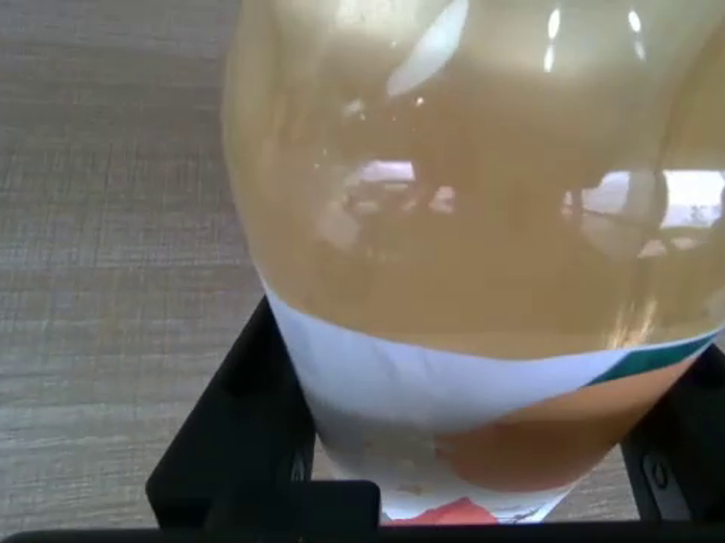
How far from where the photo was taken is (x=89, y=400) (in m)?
0.168

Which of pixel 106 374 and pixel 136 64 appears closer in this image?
pixel 106 374

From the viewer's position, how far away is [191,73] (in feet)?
0.782

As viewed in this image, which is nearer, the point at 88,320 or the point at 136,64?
the point at 88,320

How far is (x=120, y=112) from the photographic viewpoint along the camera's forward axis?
0.724ft

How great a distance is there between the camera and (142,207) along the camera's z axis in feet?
0.664

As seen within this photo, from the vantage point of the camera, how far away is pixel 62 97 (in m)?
0.219

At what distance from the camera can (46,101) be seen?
216 millimetres

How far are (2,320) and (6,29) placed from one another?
13.9 cm

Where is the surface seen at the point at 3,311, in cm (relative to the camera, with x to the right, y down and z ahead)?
(-12.0, 1.3, 17.6)

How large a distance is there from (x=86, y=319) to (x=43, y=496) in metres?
0.056

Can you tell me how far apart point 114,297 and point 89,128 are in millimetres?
79

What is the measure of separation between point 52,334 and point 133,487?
0.194 ft

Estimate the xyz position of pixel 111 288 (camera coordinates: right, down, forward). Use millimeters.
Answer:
(-90, 6, 185)

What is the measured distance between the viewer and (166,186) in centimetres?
20.8

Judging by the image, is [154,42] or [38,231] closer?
[38,231]

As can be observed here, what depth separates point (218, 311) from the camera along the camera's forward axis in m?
0.188

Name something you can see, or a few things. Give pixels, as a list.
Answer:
- bottle (533, 227)
